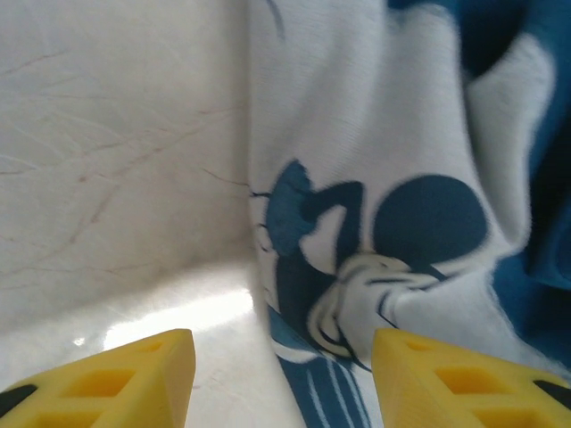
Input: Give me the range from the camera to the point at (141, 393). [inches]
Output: approx. 2.4 in
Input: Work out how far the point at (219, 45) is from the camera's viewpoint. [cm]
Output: approx. 10.2 cm
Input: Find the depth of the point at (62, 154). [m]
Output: approx. 0.096 m
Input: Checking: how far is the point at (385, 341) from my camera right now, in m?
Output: approx. 0.083 m
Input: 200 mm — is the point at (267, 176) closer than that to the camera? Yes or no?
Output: yes
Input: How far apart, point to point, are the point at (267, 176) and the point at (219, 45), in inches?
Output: approx. 1.6 in
